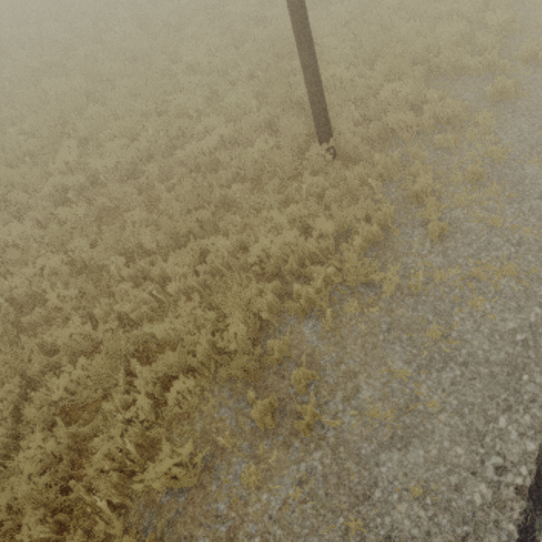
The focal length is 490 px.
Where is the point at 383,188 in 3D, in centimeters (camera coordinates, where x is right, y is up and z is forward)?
(186, 138, 782)

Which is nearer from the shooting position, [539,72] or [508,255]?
[508,255]

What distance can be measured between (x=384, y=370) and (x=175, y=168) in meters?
5.92

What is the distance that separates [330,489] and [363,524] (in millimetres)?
457

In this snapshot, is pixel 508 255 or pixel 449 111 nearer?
pixel 508 255

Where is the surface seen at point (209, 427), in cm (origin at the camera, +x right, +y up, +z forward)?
(-68, -178, 616)

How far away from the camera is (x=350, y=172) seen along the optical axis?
783cm

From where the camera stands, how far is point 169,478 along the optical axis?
5.49m

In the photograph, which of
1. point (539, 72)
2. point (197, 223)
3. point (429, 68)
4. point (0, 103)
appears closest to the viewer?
point (197, 223)

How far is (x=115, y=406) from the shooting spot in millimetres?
6535

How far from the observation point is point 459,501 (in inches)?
194

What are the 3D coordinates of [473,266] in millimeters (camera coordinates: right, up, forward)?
(2767, 76, 6456)

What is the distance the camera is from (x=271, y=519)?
533 cm

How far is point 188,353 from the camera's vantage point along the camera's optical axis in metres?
6.95

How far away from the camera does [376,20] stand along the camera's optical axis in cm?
1094

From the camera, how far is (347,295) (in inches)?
264

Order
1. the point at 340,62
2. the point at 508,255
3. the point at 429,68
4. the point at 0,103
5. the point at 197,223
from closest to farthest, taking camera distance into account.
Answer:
the point at 508,255, the point at 197,223, the point at 429,68, the point at 340,62, the point at 0,103

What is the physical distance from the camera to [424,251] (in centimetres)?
682

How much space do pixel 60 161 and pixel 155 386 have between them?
5.38m

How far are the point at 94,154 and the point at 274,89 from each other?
12.1 ft

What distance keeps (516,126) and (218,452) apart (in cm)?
690

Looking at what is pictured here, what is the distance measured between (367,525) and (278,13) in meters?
11.5

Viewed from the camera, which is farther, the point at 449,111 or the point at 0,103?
the point at 0,103
